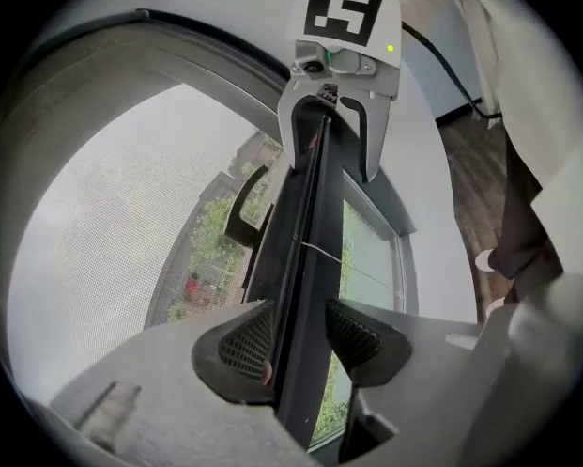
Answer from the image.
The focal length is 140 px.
Query: What's the distance from my viewpoint to point (x=296, y=123)?
Result: 13.5 centimetres
Query: What's the distance from my viewpoint to point (x=296, y=126)?
Result: 13.7 centimetres
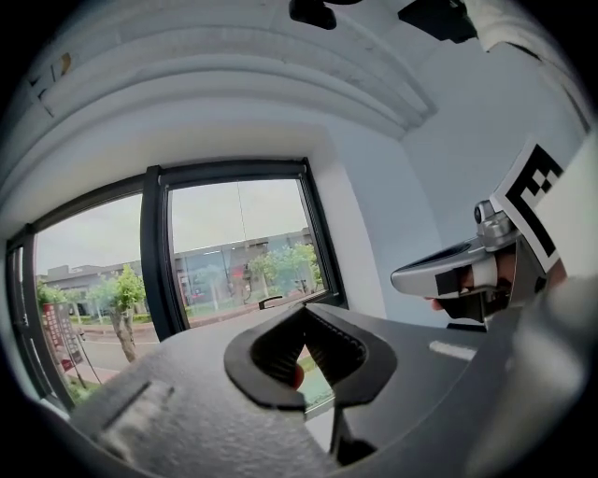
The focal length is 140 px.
Query: What's the distance from my viewpoint to point (x=184, y=192)?
Result: 58.7 centimetres
Query: What's the distance from my viewpoint to point (x=263, y=301)?
Result: 64.1 centimetres
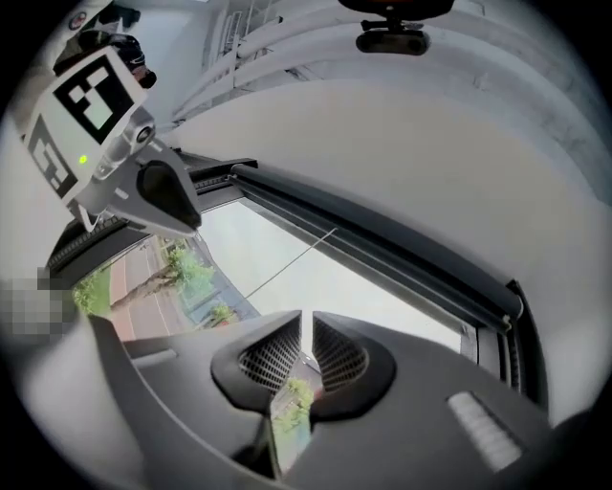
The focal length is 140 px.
Query: What's the distance from my viewpoint to point (x=387, y=241)?
Result: 24.3 centimetres
Query: What's the distance from my viewpoint to point (x=241, y=189)?
Result: 41.0 centimetres
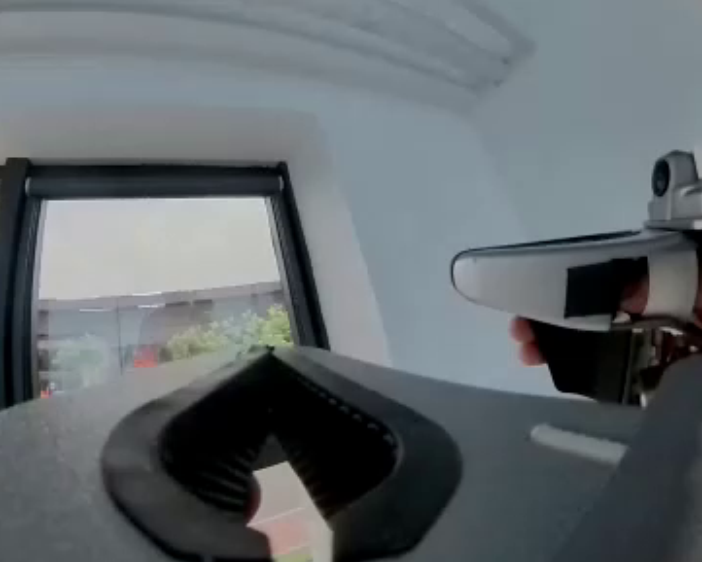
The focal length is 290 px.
Query: What's the distance from my viewpoint to point (x=117, y=14)?
Result: 33.8 centimetres
Query: What's the distance from my viewpoint to point (x=174, y=220)?
Result: 76.5 centimetres
